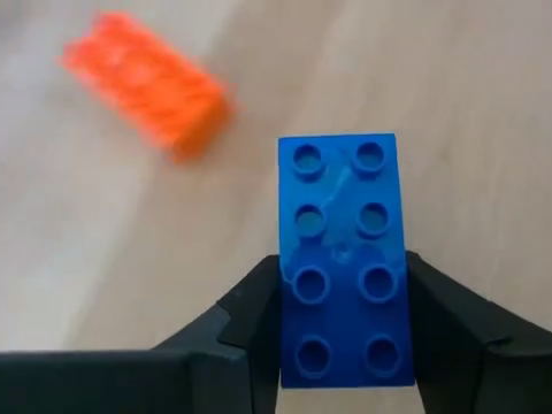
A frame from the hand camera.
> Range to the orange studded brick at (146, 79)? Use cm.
Its depth is about 14.9 cm.
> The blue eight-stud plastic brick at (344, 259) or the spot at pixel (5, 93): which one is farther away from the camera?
The spot at pixel (5, 93), I'd say.
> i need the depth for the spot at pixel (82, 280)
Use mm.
Close to 155 mm.
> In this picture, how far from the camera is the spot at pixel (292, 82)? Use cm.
16.3 cm from the camera.
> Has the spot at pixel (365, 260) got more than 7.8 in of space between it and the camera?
no
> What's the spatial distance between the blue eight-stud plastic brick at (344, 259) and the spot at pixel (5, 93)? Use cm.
Around 18.5 cm, point to point.
